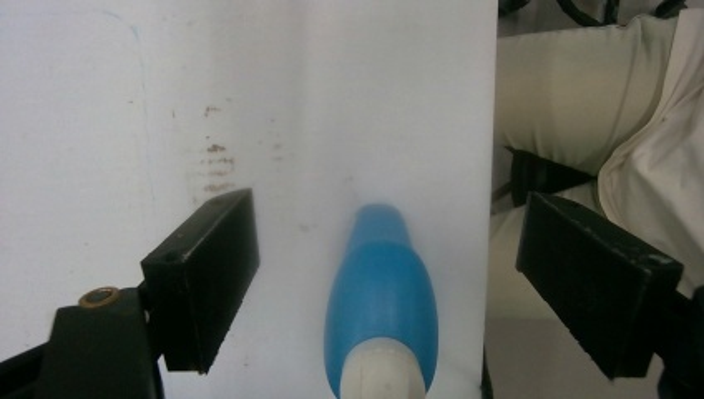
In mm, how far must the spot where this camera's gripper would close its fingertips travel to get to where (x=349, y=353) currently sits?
64

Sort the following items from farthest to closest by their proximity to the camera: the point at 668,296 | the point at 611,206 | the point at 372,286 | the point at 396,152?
the point at 611,206 > the point at 396,152 > the point at 372,286 > the point at 668,296

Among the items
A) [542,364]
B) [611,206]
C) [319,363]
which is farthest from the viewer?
[542,364]

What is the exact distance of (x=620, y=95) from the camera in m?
0.39

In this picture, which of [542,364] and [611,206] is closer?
[611,206]

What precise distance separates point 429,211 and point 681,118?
29.5 cm

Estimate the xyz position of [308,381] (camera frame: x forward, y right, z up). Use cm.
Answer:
(33.5, -4.0, -17.1)

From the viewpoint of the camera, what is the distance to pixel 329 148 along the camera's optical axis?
307 mm

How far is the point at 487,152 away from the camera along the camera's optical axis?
301 mm

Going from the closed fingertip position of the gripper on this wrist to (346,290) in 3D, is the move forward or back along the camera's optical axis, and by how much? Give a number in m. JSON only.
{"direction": "forward", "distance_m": 0.051}

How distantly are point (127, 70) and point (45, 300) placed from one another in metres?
0.23

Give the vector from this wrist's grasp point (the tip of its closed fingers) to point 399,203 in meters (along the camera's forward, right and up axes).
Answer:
(0.198, 0.031, 0.003)

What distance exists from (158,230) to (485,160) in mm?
294

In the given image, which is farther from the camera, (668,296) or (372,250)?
(372,250)

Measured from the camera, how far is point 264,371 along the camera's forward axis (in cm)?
33.5

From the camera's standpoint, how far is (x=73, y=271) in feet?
1.09

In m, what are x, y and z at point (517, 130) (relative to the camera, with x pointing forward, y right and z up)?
(0.444, 0.207, 0.085)

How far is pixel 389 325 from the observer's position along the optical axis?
0.15m

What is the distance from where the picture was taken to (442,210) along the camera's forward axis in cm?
30.9

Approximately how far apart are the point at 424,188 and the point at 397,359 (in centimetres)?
19.3

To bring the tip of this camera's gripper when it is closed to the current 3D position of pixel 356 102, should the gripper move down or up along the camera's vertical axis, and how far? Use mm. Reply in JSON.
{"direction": "up", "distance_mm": 87}

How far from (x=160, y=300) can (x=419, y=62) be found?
0.28 metres

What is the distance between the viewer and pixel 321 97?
0.30m

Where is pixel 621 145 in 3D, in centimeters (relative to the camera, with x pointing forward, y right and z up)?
(40.6, 30.9, 6.1)

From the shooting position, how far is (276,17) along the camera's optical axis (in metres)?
0.30

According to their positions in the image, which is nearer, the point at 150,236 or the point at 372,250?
the point at 372,250

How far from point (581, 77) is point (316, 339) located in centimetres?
39.6
